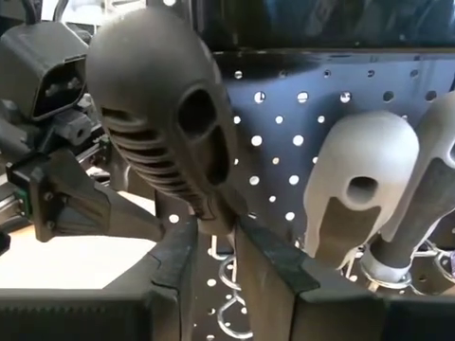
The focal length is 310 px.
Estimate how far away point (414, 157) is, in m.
0.089
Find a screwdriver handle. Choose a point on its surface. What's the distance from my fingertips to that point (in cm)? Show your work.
Where the fingertips would meet: at (216, 224), depth: about 10.9 cm
Screwdriver handle: at (363, 167), depth: about 8.8 cm
Forward = object depth - fingertip depth = 8.8 - 10.9 = -2.1 cm
Right of the fingertips: about 4.1 cm
Down from the fingertips: about -2.0 cm
Distance = sqrt(forward^2 + right^2 + down^2) = sqrt((-2.1)^2 + 4.1^2 + (-2.0)^2) = 5.0 cm
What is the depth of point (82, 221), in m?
0.193
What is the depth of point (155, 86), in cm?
7.1
